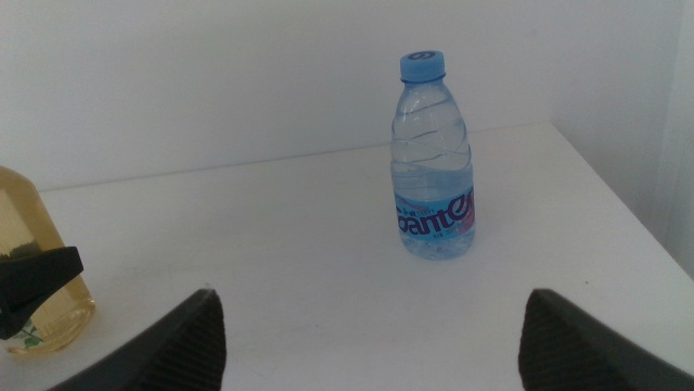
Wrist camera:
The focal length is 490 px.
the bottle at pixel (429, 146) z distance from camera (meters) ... 0.366
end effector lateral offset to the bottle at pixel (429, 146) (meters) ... right: 0.056
